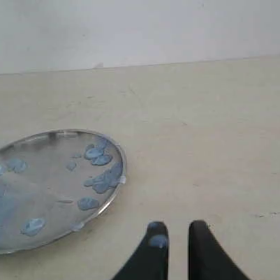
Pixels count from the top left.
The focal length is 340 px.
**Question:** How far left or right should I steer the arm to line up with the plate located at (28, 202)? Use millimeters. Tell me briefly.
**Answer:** I'd say 163 millimeters left.

